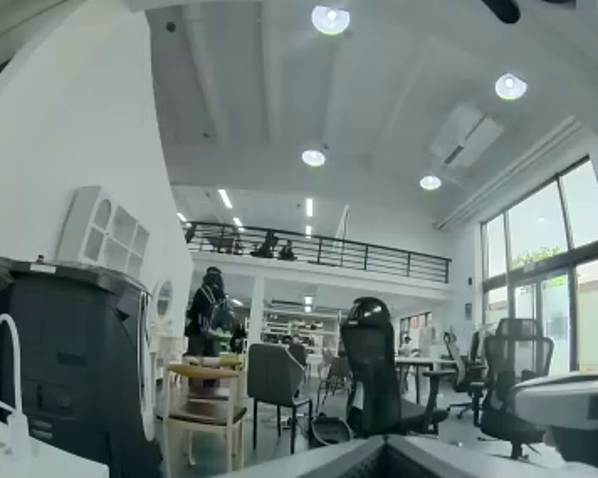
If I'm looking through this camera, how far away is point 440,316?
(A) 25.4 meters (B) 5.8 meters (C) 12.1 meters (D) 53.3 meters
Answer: (B) 5.8 meters
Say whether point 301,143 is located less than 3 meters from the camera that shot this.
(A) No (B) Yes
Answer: (A) No
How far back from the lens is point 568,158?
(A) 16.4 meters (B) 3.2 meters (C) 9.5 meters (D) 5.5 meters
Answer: (B) 3.2 meters
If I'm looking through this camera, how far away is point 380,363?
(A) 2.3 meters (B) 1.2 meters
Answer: (B) 1.2 meters
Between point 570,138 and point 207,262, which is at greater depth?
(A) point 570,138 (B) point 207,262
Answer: (B) point 207,262
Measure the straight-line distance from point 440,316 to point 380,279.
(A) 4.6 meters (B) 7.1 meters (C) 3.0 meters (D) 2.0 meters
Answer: (D) 2.0 meters
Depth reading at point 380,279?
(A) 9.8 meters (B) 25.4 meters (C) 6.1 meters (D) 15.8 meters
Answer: (C) 6.1 meters
